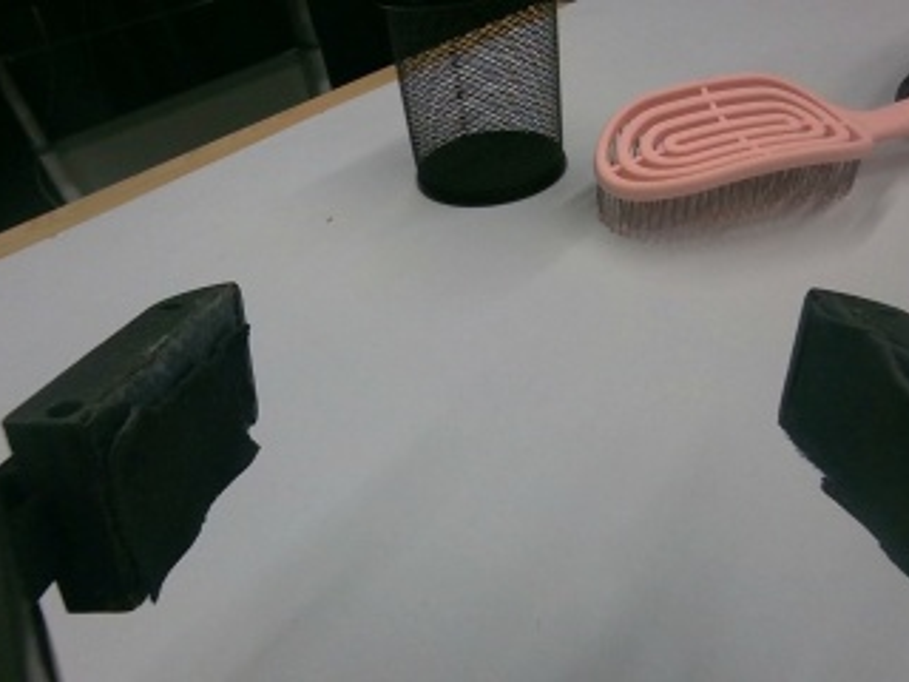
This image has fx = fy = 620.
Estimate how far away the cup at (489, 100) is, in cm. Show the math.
Real span ≈ 7.5 cm
Edge pixels: (404, 105), (557, 97)
Span in pixels = √((557 - 404)² + (105 - 97)²) = 153 px
Distance = focal length · real span / span in pixels = 620 · 7.5 / 153 = 30.4 cm
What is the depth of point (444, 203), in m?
0.32
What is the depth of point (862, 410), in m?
0.08
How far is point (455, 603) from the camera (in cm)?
15.3
